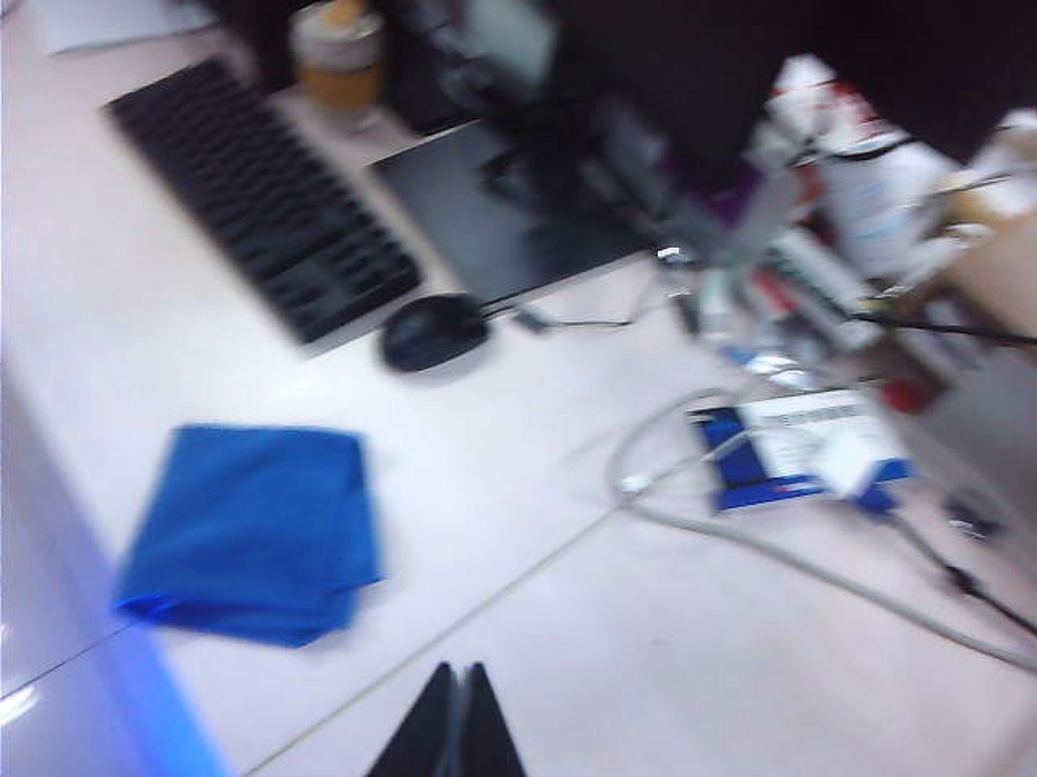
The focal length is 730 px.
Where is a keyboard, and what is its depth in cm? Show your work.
Pixel: (260, 193)
Endpoints: (212, 240), (313, 151)
Span in pixels = √((313 − 212)² + (240 − 151)²) = 135 px
Real span ≈ 13.7 cm
Depth = focal length × real span / span in pixels = 730 × 13.7 / 135 = 74.1 cm
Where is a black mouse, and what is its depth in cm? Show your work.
Pixel: (428, 331)
Endpoints: (379, 353), (482, 309)
Span in pixels = √((482 − 379)² + (353 − 309)²) = 112 px
Real span ≈ 10.4 cm
Depth = focal length × real span / span in pixels = 730 × 10.4 / 112 = 67.8 cm
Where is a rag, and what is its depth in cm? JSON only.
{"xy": [250, 526], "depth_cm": 53.9}
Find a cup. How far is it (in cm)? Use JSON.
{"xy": [337, 49], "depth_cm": 73.6}
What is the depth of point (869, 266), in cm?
74.4
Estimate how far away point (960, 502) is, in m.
0.662
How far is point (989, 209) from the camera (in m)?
0.809
